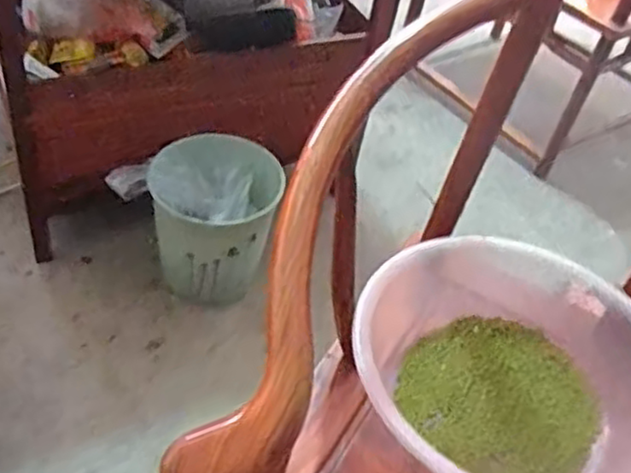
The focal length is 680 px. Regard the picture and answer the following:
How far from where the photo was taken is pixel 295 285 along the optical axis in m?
0.485

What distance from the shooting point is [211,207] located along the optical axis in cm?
115.0

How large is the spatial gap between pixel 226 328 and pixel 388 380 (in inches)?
19.35

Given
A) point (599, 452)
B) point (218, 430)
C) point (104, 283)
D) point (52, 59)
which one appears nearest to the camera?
point (218, 430)

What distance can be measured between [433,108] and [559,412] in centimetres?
108.0

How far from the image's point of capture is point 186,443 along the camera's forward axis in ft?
1.437

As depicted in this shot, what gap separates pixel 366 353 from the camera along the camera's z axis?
64.8cm

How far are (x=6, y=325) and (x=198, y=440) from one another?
876 millimetres

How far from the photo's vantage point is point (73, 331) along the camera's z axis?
1176 millimetres

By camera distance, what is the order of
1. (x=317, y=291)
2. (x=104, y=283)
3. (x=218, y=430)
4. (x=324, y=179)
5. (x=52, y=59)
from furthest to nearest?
(x=104, y=283), (x=52, y=59), (x=317, y=291), (x=324, y=179), (x=218, y=430)

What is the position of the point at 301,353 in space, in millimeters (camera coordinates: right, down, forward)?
(-11, 78, 463)

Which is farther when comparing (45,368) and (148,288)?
(148,288)

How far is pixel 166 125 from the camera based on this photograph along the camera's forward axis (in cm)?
116.7

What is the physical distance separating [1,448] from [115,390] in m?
0.195

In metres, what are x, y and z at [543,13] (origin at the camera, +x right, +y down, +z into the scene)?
(0.205, -0.205, 0.657)

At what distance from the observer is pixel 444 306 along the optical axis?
0.834m

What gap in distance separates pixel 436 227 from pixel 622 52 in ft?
2.873

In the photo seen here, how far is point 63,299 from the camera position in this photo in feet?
3.992

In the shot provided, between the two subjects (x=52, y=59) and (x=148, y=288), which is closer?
(x=52, y=59)

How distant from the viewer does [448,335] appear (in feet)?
2.580

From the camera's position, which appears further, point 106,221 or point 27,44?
point 106,221

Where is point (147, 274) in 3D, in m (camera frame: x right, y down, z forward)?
(-0.317, 0.072, 1.253)

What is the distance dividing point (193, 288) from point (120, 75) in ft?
1.268
